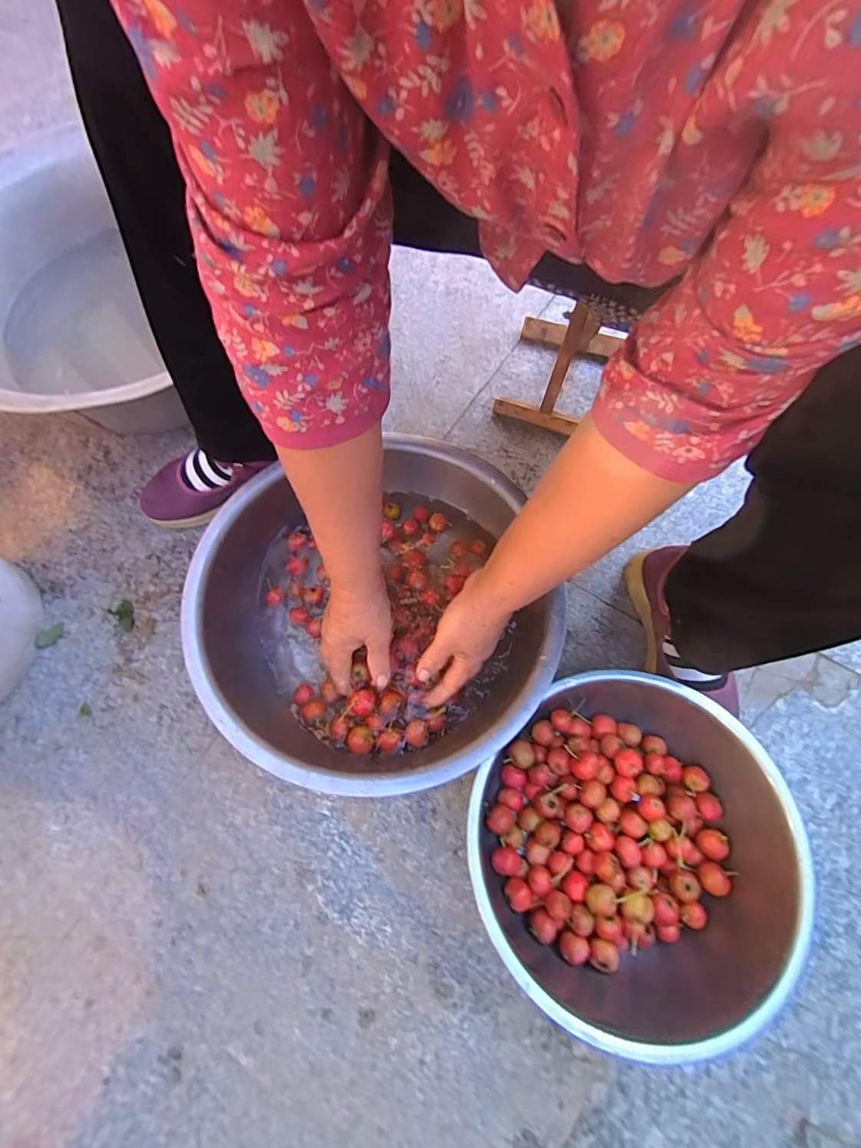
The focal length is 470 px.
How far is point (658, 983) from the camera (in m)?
0.399
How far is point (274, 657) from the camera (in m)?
0.469
